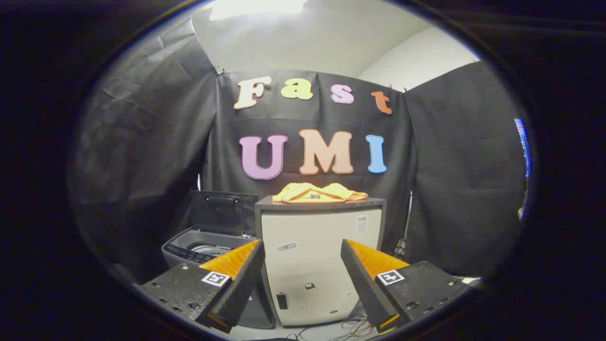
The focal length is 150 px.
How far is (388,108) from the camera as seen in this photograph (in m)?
0.97

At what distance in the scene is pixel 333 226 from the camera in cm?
38.4

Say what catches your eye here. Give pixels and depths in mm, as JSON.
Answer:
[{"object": "cabinet", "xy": [322, 265], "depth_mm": 382}, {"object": "yellow clothes", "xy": [319, 192], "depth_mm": 458}, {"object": "stickers", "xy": [361, 223], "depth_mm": 394}]

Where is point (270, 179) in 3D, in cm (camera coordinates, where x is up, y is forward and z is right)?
(-1.8, 90.1, -21.6)

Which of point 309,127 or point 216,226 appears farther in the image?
point 309,127

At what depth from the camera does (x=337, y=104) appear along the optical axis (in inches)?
36.91

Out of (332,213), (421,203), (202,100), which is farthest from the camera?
(421,203)

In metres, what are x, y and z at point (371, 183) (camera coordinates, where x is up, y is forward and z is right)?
(-0.050, 0.936, 0.417)

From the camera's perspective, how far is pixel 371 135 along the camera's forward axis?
3.068 feet

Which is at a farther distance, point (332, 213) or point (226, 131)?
point (226, 131)

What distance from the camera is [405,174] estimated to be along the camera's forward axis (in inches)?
37.97

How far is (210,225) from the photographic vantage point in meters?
0.60

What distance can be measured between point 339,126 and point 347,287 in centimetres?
96.8

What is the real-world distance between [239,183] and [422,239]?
139.6cm

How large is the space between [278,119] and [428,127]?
1.08 metres

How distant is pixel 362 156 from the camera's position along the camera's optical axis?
3.026 ft

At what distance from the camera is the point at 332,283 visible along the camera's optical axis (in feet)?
1.28

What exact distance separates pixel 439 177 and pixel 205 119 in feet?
5.18
